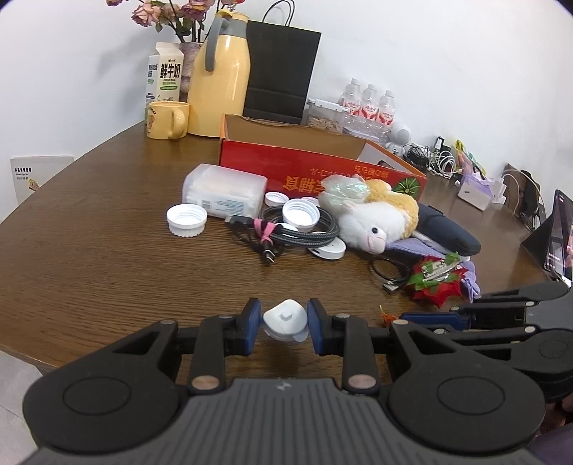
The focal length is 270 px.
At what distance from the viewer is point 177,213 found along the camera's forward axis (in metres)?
0.25

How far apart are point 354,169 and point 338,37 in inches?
24.64

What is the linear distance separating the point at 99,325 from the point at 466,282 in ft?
1.15

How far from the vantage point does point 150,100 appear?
0.57 meters

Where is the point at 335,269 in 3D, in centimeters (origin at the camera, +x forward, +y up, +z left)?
(25.5, -2.9, -4.9)

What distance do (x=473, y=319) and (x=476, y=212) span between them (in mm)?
582

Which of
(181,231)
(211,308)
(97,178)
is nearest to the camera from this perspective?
(211,308)

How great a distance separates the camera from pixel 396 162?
1.531 feet

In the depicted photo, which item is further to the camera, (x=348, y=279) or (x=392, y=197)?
(x=392, y=197)

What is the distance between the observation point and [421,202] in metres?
0.51

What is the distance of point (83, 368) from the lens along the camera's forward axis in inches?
2.08

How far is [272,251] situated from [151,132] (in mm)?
451

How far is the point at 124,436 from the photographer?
3.5cm

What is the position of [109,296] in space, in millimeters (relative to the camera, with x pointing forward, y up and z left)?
(168, -43, 133)

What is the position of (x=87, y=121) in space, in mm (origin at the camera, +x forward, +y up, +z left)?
(694, 421, 703)

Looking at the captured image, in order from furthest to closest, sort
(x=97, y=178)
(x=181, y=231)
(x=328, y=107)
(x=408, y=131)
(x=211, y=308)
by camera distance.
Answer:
(x=408, y=131) > (x=328, y=107) > (x=97, y=178) > (x=181, y=231) > (x=211, y=308)

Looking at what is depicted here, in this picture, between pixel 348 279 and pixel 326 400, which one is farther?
pixel 348 279

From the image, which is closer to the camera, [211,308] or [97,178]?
[211,308]

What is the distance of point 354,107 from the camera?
29.69 inches

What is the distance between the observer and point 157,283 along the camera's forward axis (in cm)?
19.3

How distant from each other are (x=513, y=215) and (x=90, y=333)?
118.9 centimetres

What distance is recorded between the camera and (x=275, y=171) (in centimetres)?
33.5

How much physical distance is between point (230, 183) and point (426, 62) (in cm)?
91.3
